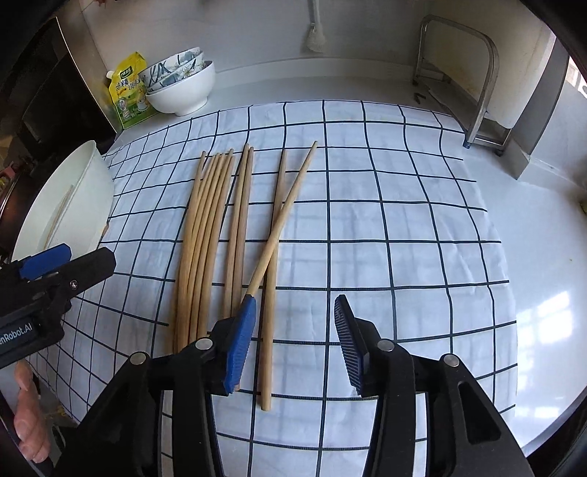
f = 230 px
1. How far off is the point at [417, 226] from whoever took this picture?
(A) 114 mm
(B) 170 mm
(B) 170 mm
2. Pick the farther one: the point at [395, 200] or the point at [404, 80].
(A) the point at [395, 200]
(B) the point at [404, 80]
(B) the point at [404, 80]
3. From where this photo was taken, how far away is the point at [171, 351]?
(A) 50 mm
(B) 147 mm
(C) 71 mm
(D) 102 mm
(B) 147 mm
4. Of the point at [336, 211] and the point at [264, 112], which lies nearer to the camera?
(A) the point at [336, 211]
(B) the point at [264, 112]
(A) the point at [336, 211]
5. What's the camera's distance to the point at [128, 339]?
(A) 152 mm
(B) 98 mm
(A) 152 mm
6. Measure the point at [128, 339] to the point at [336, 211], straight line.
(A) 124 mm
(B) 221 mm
(B) 221 mm
